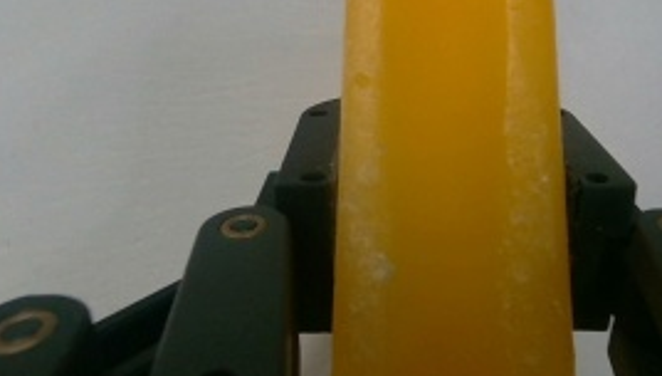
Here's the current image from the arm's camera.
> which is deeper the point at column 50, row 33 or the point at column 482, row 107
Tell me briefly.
The point at column 50, row 33 is further away.
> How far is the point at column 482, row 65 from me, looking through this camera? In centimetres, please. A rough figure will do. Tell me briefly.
It's 6 centimeters away.
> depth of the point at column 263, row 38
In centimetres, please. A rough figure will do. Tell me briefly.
The depth is 14 centimeters.
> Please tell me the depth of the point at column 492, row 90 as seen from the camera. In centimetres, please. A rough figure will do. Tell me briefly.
Roughly 6 centimeters.
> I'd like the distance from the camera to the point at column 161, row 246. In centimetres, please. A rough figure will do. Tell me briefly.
The camera is 14 centimeters from the point at column 161, row 246.
